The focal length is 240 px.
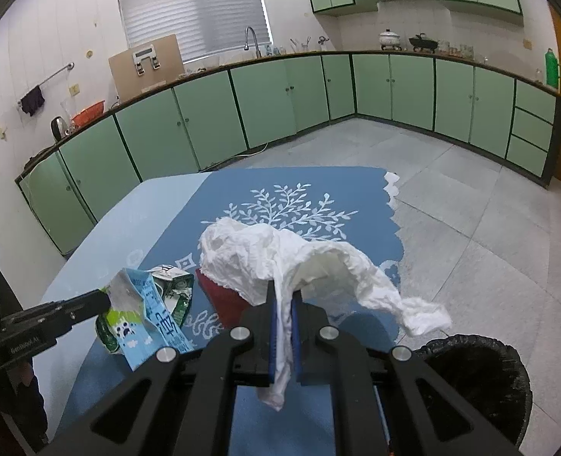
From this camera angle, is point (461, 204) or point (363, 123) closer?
point (461, 204)

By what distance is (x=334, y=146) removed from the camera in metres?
1.710

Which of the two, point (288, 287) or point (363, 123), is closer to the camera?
point (288, 287)

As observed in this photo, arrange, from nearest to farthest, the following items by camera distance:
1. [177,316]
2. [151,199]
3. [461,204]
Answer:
[177,316] < [151,199] < [461,204]

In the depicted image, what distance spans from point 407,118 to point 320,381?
2337 millimetres

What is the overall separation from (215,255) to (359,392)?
12.6 centimetres

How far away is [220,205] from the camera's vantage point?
0.358 meters

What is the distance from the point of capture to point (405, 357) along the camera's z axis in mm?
61

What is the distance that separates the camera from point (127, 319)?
5.84 inches

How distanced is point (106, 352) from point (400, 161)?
5.477 feet

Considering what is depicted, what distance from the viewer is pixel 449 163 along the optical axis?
127.3cm

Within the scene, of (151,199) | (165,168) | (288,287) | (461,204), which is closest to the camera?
(288,287)

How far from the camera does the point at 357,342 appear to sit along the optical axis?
7.1 centimetres

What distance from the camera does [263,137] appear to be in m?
1.820

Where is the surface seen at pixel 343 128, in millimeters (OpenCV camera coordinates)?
(590, -937, 2028)

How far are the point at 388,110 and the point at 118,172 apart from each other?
2355mm

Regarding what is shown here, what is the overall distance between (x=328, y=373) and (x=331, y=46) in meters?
3.139

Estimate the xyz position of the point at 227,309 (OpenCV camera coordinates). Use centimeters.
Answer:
(-4.8, 7.3, 19.9)

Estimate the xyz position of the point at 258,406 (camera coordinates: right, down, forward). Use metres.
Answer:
(-0.016, 0.132, 0.137)

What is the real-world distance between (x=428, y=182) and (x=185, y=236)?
52.22 inches

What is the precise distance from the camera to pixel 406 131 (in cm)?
180.3

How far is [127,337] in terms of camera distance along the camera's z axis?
139mm

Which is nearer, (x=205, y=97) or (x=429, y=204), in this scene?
(x=429, y=204)
